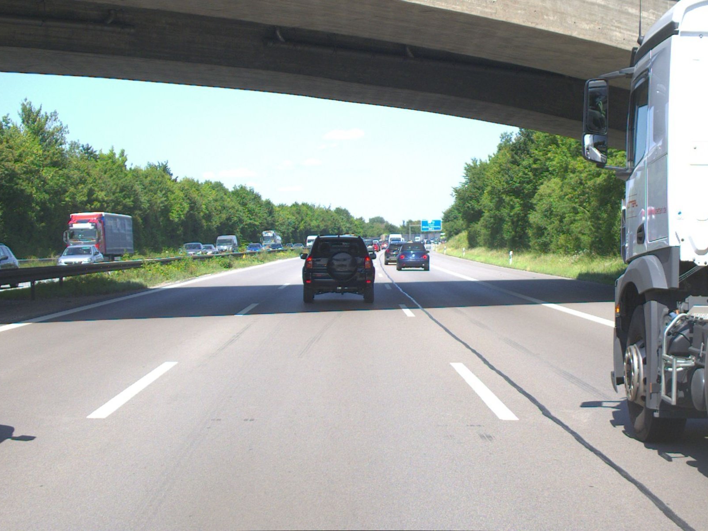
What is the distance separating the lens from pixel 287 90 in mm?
46325

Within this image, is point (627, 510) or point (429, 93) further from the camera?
point (429, 93)

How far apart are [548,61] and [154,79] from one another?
11.5 meters

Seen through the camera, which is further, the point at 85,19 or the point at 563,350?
the point at 85,19

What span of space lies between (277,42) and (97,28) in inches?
222

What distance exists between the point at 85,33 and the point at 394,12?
8.61 metres

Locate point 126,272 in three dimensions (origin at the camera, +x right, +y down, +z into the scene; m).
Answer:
(-7.47, 0.24, 49.78)

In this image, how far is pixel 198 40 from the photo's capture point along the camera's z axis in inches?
1517

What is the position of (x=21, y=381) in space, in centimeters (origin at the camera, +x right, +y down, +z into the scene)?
(-353, 122, 1614)

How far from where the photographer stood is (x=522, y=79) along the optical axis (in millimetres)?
47420

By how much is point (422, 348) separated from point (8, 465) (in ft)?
38.6

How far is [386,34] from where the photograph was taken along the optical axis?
116ft

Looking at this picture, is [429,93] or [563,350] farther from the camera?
[429,93]

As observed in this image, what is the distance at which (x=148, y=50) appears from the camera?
37.4m

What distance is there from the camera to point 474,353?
20.4 metres

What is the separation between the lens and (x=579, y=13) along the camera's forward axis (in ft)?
110

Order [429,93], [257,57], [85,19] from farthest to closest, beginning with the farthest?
1. [429,93]
2. [257,57]
3. [85,19]

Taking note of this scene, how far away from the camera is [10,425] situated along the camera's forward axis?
12.3 metres

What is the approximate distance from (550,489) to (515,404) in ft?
15.8

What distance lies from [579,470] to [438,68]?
35297 millimetres

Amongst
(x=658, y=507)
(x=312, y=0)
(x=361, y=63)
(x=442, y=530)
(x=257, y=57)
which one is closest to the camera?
(x=442, y=530)

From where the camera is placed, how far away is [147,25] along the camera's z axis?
3718 cm

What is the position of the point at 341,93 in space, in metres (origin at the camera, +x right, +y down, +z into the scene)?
(-0.38, -5.28, 46.74)
